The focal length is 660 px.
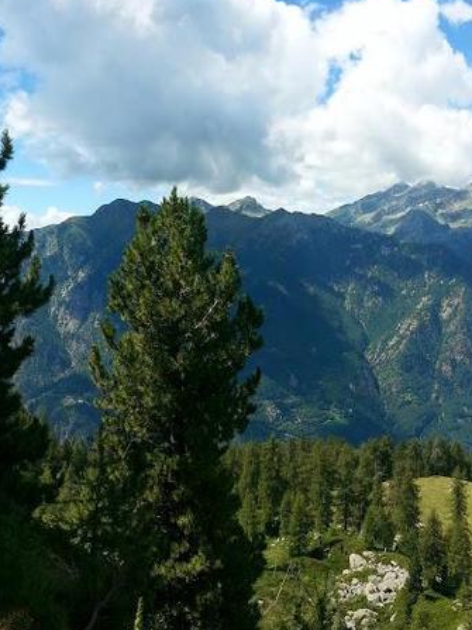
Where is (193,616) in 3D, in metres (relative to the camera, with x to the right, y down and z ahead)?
(-1.41, 10.07, 22.70)

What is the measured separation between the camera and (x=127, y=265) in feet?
84.9

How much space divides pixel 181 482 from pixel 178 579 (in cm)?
312

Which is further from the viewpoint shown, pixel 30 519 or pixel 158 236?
pixel 158 236

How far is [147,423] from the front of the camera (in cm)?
2417

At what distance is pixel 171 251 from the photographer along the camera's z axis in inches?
986

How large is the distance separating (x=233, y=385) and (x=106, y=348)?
5288 millimetres

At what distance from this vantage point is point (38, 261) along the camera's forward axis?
28507mm

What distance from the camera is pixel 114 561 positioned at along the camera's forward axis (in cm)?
1743

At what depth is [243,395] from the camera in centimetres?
2550

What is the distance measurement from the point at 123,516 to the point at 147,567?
1.59 meters

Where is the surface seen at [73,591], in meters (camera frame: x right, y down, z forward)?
(-3.67, 6.24, 15.41)

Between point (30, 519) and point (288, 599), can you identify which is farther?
point (288, 599)

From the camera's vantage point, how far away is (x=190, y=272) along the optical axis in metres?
24.7

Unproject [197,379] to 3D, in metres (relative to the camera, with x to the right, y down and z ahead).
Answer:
(-1.37, 2.32, 23.92)

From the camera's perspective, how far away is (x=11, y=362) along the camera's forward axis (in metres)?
26.5

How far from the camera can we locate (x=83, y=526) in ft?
63.8

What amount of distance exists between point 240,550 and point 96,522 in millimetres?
7273

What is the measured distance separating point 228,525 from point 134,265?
33.6ft

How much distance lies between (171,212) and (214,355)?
20.2 feet
